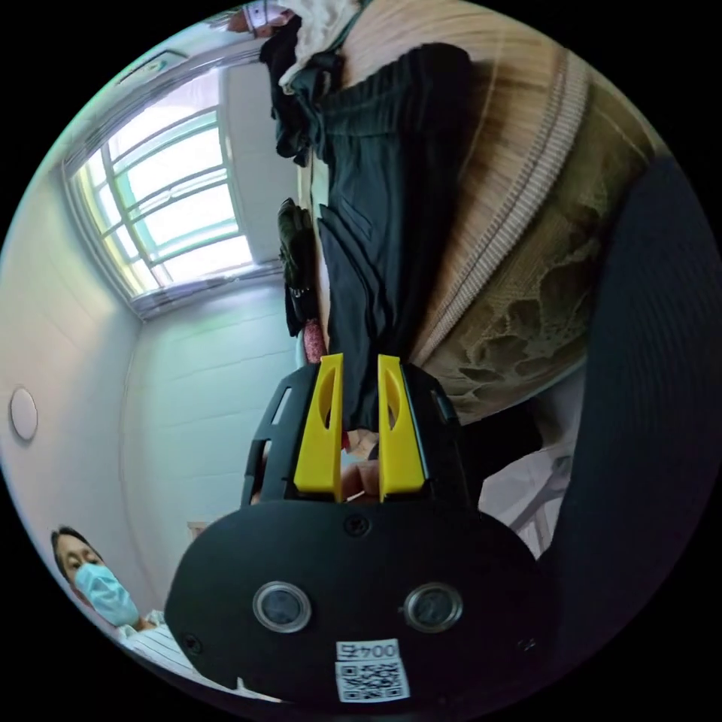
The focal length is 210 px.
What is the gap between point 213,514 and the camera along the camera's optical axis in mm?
1197

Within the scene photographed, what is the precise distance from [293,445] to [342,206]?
0.26 meters

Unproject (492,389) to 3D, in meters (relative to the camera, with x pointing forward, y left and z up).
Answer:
(0.147, -0.104, -0.019)

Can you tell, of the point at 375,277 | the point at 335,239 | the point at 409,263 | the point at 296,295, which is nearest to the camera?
the point at 409,263

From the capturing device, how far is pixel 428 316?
125 mm

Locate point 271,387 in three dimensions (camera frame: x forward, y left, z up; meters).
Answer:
(1.747, 0.798, -0.200)

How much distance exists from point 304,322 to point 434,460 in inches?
42.89

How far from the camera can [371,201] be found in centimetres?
14.0

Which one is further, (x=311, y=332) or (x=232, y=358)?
(x=232, y=358)

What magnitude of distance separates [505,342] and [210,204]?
8.352ft

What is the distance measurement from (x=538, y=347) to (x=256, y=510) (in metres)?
0.15

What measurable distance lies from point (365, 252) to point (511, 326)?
142 mm

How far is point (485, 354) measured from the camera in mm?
116

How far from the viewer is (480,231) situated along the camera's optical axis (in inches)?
2.80

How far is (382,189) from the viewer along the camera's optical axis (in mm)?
116

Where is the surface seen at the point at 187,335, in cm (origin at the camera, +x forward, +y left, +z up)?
(183.8, 193.7, 33.1)

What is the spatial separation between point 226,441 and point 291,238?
5.399 feet

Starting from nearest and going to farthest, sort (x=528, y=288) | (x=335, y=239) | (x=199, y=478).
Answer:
(x=528, y=288), (x=335, y=239), (x=199, y=478)

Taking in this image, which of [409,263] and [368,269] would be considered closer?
[409,263]

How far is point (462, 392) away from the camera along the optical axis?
16.3 centimetres

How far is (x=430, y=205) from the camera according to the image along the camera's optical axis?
0.08 meters

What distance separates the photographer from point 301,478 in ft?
0.20

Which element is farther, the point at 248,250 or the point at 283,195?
the point at 248,250
